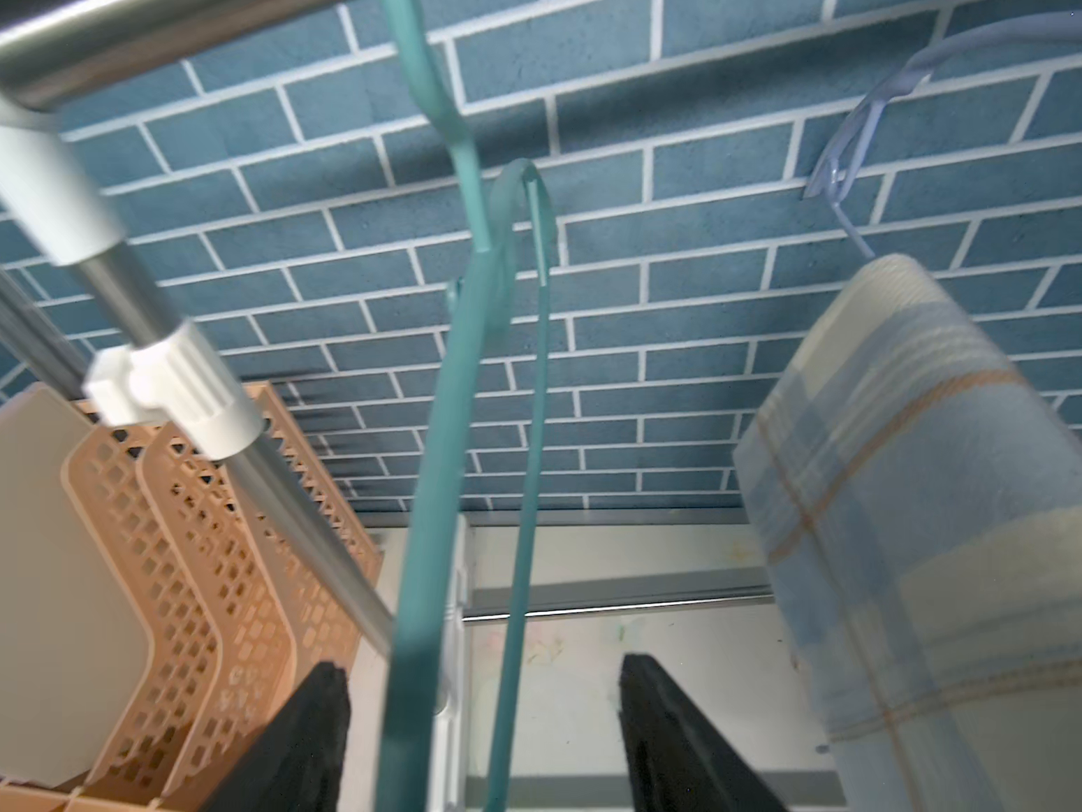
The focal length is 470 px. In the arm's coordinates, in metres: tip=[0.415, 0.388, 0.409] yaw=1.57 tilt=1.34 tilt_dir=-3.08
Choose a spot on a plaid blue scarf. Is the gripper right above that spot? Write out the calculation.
Plaid blue scarf: at (925, 518)
Where the gripper would land: (474, 678)
Offset right in the picture ≈ 0.178 m
Offset up in the picture ≈ 0.091 m
Picture right, in the arm's axes = (cos(yaw), sin(yaw)) = (cos(1.57), sin(1.57)) = (0.001, 1.000)
Picture up, in the arm's axes = (-sin(yaw), cos(yaw)) = (-1.000, 0.001)
Move = offset right × picture right + offset up × picture up = 0.178 × (0.001, 1.000) + 0.091 × (-1.000, 0.001) = (-0.091, 0.178) m
Goal = tip + move = (0.415, 0.388) + (-0.091, 0.178) = (0.324, 0.566) m
Distance to move = √((-0.091)² + 0.178²) = 0.200 m
Lined up (within 0.02 m)? 0.200 ≥ 0.02, so no
